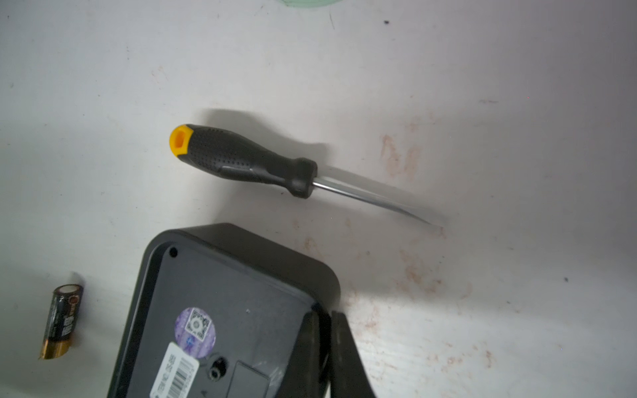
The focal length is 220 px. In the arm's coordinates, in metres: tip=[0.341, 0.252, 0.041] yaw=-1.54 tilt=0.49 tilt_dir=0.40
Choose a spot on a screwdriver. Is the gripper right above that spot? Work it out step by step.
Screwdriver: at (242, 159)
Where the gripper would land: (322, 324)
Error right in the image ≈ -0.047 m
Error up in the image ≈ 0.069 m
Image right, in the arm's axes = (cos(yaw), sin(yaw)) = (cos(-1.54), sin(-1.54)) = (0.031, -1.000)
Image up, in the arm's axes = (-sin(yaw), cos(yaw)) = (1.000, 0.031)
Move = error right × image right + error up × image up = -0.047 × (0.031, -1.000) + 0.069 × (1.000, 0.031) = (0.068, 0.049) m
Goal = tip + move = (0.341, 0.252) + (0.068, 0.049) = (0.409, 0.301) m
Length of the move = √(0.068² + 0.049²) = 0.084 m
Lined up (within 0.02 m)? 0.084 ≥ 0.02, so no
